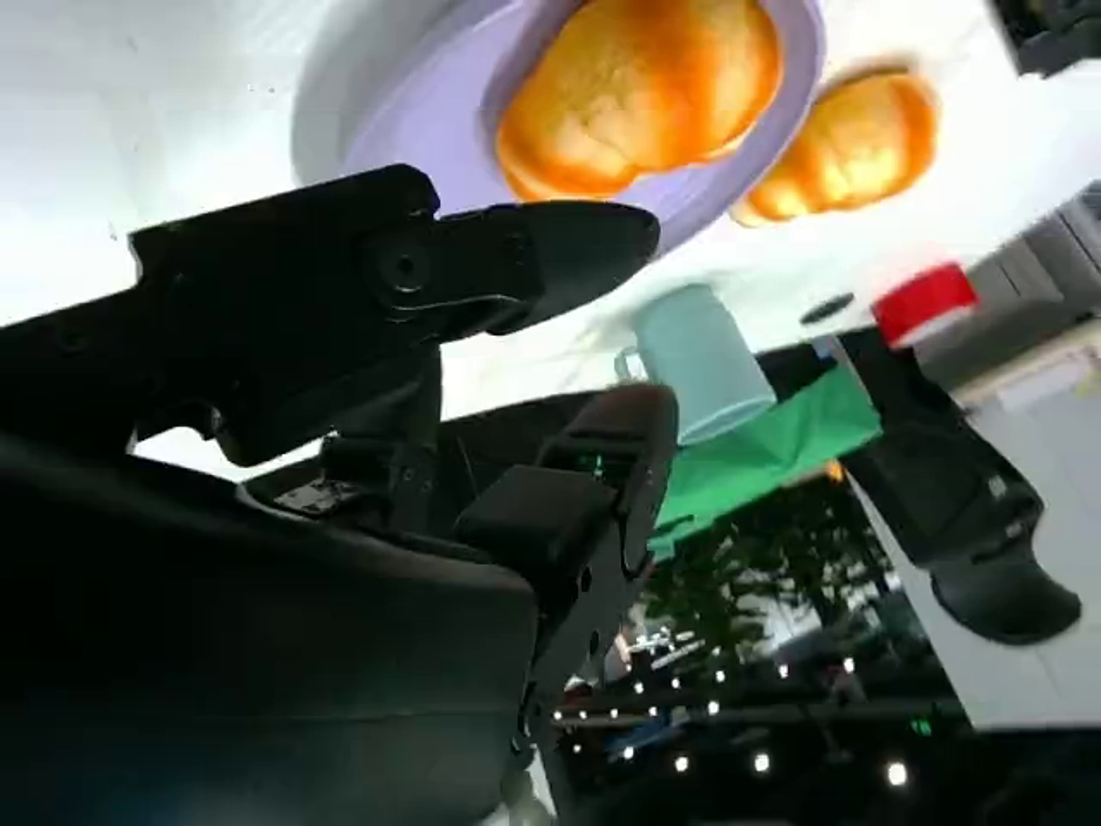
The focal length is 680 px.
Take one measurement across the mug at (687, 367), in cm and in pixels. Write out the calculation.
Real size ≈ 11.4 cm
Endpoints: (651, 303), (724, 432)
Apparent size = √((724 - 651)² + (432 - 303)²) = 148 px
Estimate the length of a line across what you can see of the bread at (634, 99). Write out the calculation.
Real size ≈ 9.0 cm
Endpoints: (511, 99), (769, 99)
Apparent size = 769 - 511 = 258 px
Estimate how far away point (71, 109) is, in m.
0.19
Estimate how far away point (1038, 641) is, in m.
1.27
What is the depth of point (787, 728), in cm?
488.6
